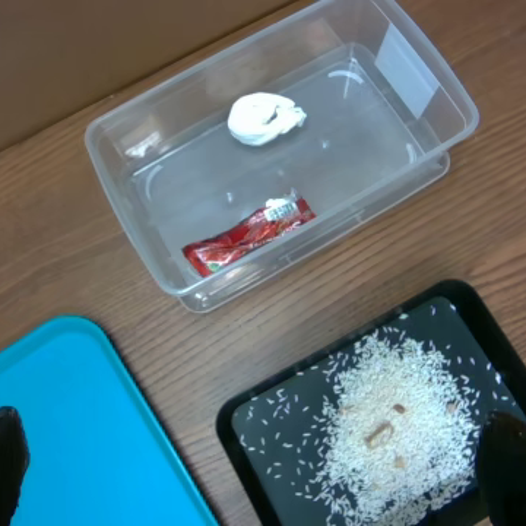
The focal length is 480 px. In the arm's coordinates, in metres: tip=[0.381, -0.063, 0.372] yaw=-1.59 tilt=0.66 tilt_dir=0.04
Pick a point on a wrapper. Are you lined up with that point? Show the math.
Wrapper: at (249, 233)
Going straight down, the gripper lands at: (267, 384)
Offset right in the image ~ -0.018 m
Offset up in the image ~ 0.150 m
Image right, in the arm's axes = (cos(yaw), sin(yaw)) = (cos(-1.59), sin(-1.59)) = (-0.019, -1.000)
Image up, in the arm's axes = (-sin(yaw), cos(yaw)) = (1.000, -0.019)
Move = offset right * image right + offset up * image up = -0.018 * (-0.019, -1.000) + 0.150 * (1.000, -0.019) = (0.150, 0.015) m
Target = tip + move = (0.381, -0.063) + (0.150, 0.015) = (0.531, -0.048) m
Length of the move = sqrt(0.150**2 + 0.015**2) = 0.151 m
Lined up (within 0.02 m)? 0.151 >= 0.02, so no
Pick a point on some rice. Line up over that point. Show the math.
Rice: at (399, 417)
Going straight down, the gripper lands at: (267, 384)
Offset right in the image ~ 0.126 m
Offset up in the image ~ -0.031 m
Image right, in the arm's axes = (cos(yaw), sin(yaw)) = (cos(-1.59), sin(-1.59)) = (-0.019, -1.000)
Image up, in the arm's axes = (-sin(yaw), cos(yaw)) = (1.000, -0.019)
Move = offset right * image right + offset up * image up = 0.126 * (-0.019, -1.000) + (-0.031) * (1.000, -0.019) = (-0.033, -0.125) m
Target = tip + move = (0.381, -0.063) + (-0.033, -0.125) = (0.348, -0.188) m
Length of the move = sqrt((-0.033)**2 + (-0.125)**2) = 0.129 m
Already lined up (within 0.02 m)? 0.129 >= 0.02, so no
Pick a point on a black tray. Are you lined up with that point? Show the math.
Black tray: at (268, 430)
Going straight down, the gripper lands at: (267, 384)
Offset right in the image ~ 0.000 m
Offset up in the image ~ -0.043 m
Image right, in the arm's axes = (cos(yaw), sin(yaw)) = (cos(-1.59), sin(-1.59)) = (-0.019, -1.000)
Image up, in the arm's axes = (-sin(yaw), cos(yaw)) = (1.000, -0.019)
Move = offset right * image right + offset up * image up = 0.000 * (-0.019, -1.000) + (-0.043) * (1.000, -0.019) = (-0.043, 0.001) m
Target = tip + move = (0.381, -0.063) + (-0.043, 0.001) = (0.338, -0.062) m
Length of the move = sqrt((-0.043)**2 + 0.001**2) = 0.043 m
Lined up (within 0.02 m)? 0.043 >= 0.02, so no
